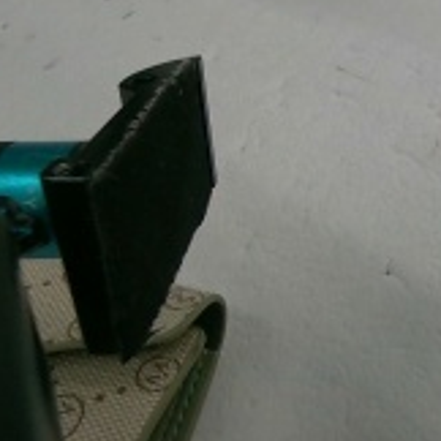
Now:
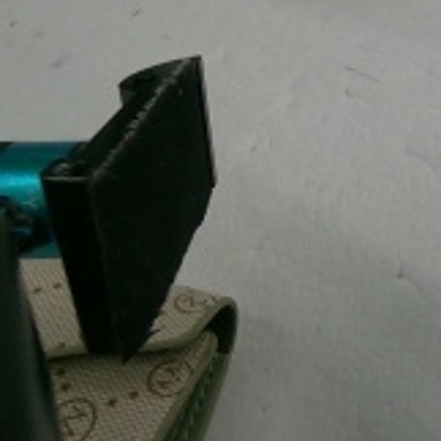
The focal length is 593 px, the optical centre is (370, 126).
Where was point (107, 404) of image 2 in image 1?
[95, 398]
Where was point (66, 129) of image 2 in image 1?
[60, 130]
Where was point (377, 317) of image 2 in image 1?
[365, 313]
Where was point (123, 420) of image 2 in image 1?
[111, 415]
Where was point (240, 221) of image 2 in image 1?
[230, 220]
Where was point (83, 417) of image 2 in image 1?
[71, 412]
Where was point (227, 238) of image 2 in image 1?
[217, 236]
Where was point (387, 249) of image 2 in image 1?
[376, 246]
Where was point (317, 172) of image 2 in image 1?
[306, 171]
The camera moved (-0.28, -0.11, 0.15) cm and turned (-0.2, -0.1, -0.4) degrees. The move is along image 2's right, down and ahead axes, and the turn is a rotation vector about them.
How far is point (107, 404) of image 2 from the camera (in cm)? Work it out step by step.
Match in image 1: (95, 398)
Lens distortion: small
With the camera's turn undone = (95, 398) rotated by (0.2, 0.1, 0.4) degrees = (95, 393)
Parallax in x = 95 - 107 = -12 px
Pixels from centre = 95 - 370 = -275 px
Depth = (focal length * move right - pixels from centre * move ahead) / parallax = (593 * (-0.28) - (-275) * 0.15) / (-12) = (-166.04 - (-41.25)) / (-12) = -124.79 / (-12) = 10.4 cm
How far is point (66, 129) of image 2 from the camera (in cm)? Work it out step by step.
Match in image 1: (60, 130)
Lens distortion: small
With the camera's turn undone = (60, 130) rotated by (0.2, 0.1, 0.4) degrees = (61, 126)
Parallax in x = 61 - 66 = -5 px, too small to triangulate
Depth by eye: about 17.8 cm
